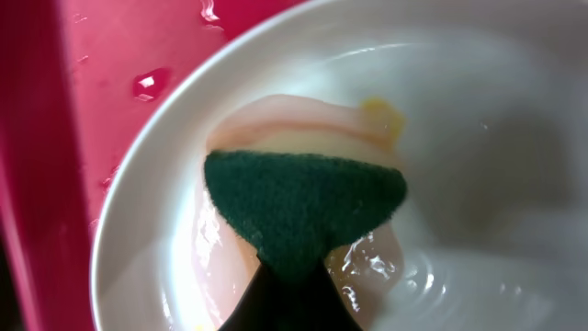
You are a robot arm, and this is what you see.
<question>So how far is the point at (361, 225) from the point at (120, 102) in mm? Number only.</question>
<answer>77</answer>
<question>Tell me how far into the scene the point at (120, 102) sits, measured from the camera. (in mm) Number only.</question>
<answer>85</answer>
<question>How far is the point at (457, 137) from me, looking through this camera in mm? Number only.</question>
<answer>84</answer>
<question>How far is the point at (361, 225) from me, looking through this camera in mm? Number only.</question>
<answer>81</answer>
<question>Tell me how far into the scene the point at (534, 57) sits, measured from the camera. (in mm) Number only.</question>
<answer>77</answer>
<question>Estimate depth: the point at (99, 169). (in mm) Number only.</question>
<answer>91</answer>
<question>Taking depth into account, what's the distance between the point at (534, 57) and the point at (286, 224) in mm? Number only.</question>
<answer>78</answer>
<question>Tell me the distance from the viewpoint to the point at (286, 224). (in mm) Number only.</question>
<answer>75</answer>
